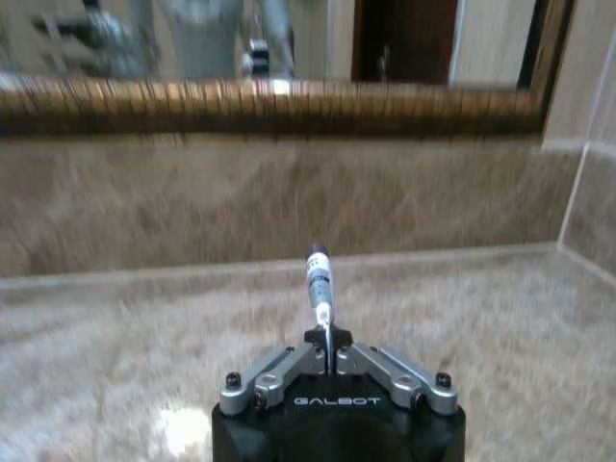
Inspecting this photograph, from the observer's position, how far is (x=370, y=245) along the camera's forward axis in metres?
0.45

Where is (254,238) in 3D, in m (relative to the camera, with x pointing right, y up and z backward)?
(-0.074, -0.001, -0.418)

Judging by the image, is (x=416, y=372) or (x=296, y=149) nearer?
(x=416, y=372)

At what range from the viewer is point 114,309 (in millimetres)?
352

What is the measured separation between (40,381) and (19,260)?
0.17 m

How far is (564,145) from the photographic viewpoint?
1.459 feet

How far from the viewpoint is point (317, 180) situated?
409 millimetres

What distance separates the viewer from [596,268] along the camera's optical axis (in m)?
0.43

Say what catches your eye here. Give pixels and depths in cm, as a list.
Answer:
- small white tube [319, 285]: 24.2 cm

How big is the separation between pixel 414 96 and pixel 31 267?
493mm

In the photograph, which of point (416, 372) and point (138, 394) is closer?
point (416, 372)

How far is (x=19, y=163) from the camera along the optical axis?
13.70 inches

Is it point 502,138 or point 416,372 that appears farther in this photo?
point 502,138

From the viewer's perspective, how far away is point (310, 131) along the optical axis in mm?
389

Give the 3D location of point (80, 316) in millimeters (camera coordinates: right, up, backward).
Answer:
(-252, -65, -341)

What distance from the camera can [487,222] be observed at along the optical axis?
0.47 meters

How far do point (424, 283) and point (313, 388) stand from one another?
31.7 cm

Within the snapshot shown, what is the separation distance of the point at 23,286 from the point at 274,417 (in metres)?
0.42
